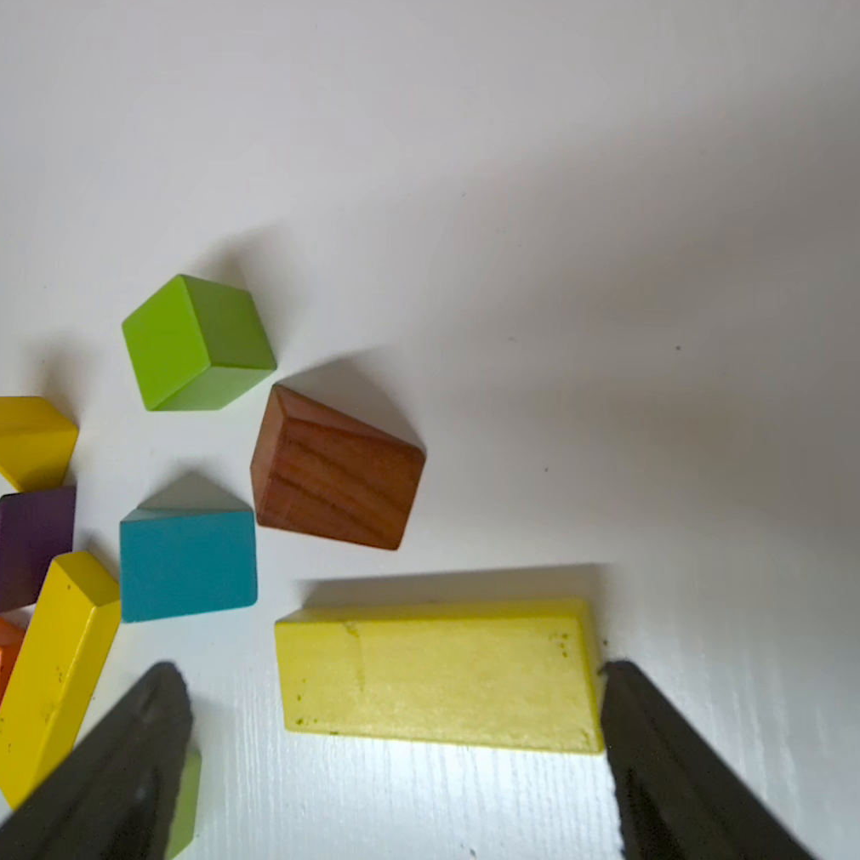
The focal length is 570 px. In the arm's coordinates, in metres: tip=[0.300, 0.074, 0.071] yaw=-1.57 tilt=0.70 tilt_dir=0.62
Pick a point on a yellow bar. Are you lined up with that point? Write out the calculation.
Yellow bar: at (440, 694)
Spot straight below the gripper: (479, 609)
Offset right in the picture ≈ -0.010 m
Offset up in the picture ≈ -0.021 m
Picture right, in the arm's axes = (cos(yaw), sin(yaw)) = (cos(-1.57), sin(-1.57)) = (0.001, -1.000)
Picture up, in the arm's axes = (-sin(yaw), cos(yaw)) = (1.000, 0.001)
Move = offset right · picture right + offset up · picture up = -0.010 · (0.001, -1.000) + (-0.021) · (1.000, 0.001) = (-0.021, 0.010) m
Target = tip + move = (0.300, 0.074) + (-0.021, 0.010) = (0.279, 0.084) m
Distance to move = √((-0.021)² + 0.010²) = 0.023 m
Lined up (within 0.02 m)? 0.023 ≥ 0.02, so no
